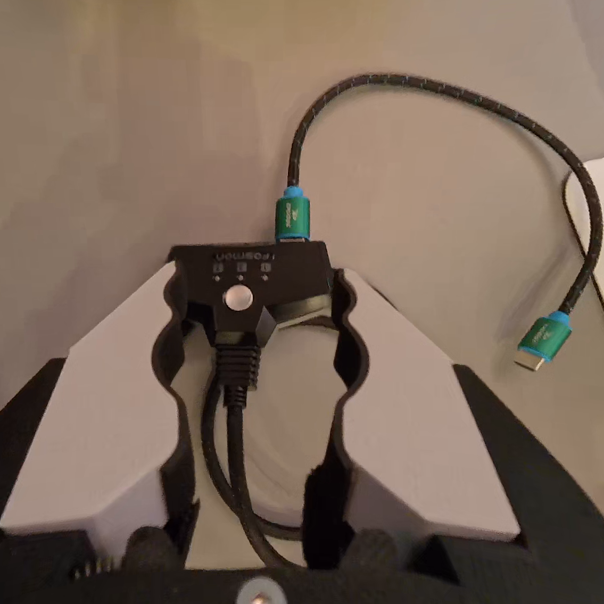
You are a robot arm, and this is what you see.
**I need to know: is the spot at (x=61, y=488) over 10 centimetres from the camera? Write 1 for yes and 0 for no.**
0

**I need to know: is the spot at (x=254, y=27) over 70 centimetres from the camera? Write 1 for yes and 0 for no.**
0

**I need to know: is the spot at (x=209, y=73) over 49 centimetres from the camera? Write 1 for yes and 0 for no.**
0

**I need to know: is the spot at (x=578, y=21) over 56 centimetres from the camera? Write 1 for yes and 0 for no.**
0

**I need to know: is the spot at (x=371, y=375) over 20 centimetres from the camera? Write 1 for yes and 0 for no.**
0

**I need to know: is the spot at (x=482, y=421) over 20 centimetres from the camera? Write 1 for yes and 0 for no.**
0

